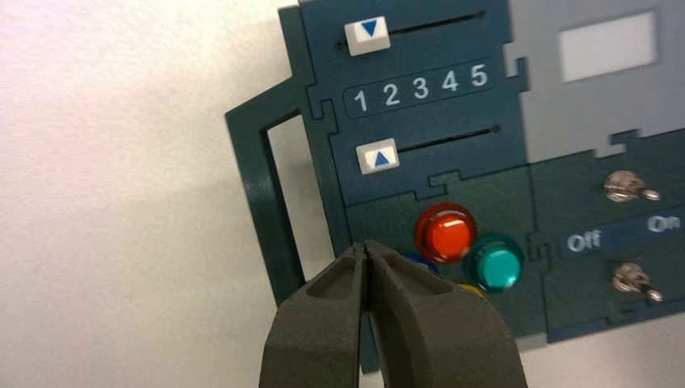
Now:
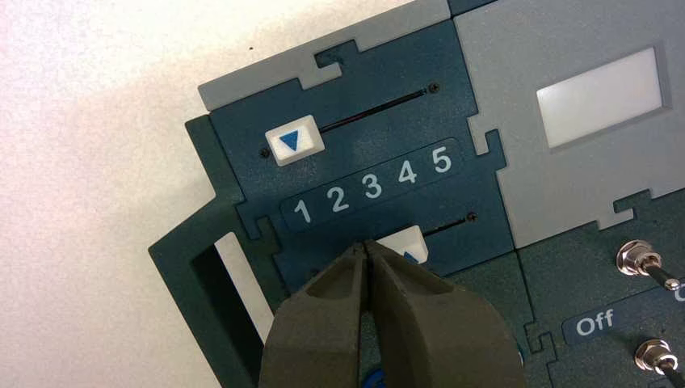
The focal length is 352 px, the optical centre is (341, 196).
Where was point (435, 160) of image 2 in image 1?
[474, 74]
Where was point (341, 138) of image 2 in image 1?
[403, 42]
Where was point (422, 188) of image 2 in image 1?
[461, 97]
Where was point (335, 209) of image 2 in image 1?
[388, 103]
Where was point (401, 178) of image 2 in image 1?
[445, 85]
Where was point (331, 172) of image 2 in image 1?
[390, 70]
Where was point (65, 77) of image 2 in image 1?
out of view
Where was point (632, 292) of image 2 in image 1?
[617, 217]
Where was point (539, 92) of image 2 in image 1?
[562, 33]
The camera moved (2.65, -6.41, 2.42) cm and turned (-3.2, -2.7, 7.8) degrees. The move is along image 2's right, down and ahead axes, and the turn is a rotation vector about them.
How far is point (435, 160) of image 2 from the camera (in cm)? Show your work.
Match in image 1: (474, 74)
Lens distortion: small
Without the rotation = (474, 74) rotated by (3.2, 2.7, -7.8) degrees = (477, 30)
Shift in y = 30 - 160 = -130 px
Pixels from centre = 30 - 196 = -166 px
Depth = (focal length * move down - pixels from centre * move ahead) / shift = (352 * (-6.41) - (-166) * 2.42) / (-130) = (-2256.32 - (-401.72)) / (-130) = -1854.6 / (-130) = 14.3 cm
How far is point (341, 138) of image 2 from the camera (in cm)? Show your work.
Match in image 1: (403, 42)
Lens distortion: small
Without the rotation = (403, 42) rotated by (3.2, 2.7, -7.8) degrees = (398, 8)
Shift in y = 8 - 138 = -130 px
Pixels from centre = 8 - 196 = -188 px
Depth = (focal length * move down - pixels from centre * move ahead) / shift = (352 * (-6.41) - (-188) * 2.42) / (-130) = (-2256.32 - (-454.96)) / (-130) = -1801.36 / (-130) = 13.9 cm
